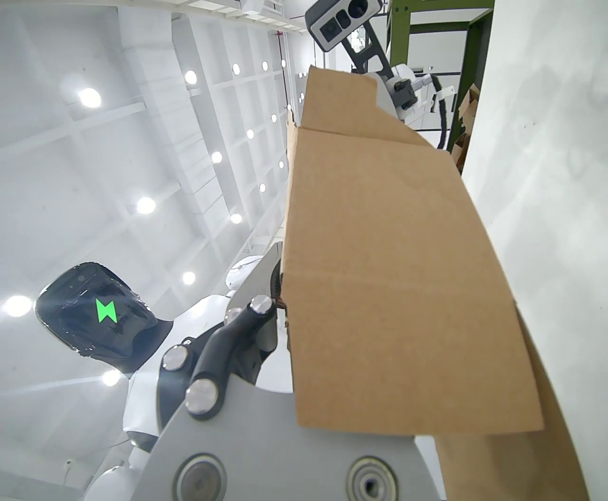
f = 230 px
Input: Which is further off, the spot at pixel (172, 55) or the spot at pixel (54, 154)?
Output: spot at pixel (172, 55)
Input: Give me the difference in range between the spot at pixel (118, 294) and the spot at pixel (318, 256), the first being farther. Give it in inches. Roughly is fine.
Output: 16
Input: What's the distance between the spot at pixel (318, 256) and the spot at pixel (172, 55)? Give it in inches. Roughly is fine.
Output: 196
Input: Judging by depth only, is the spot at pixel (186, 88) nearer to the viewer than the spot at pixel (272, 273)?
Output: no
Input: what depth is the spot at pixel (335, 171) at
Give it in inches. Roughly is fine.
Output: 4
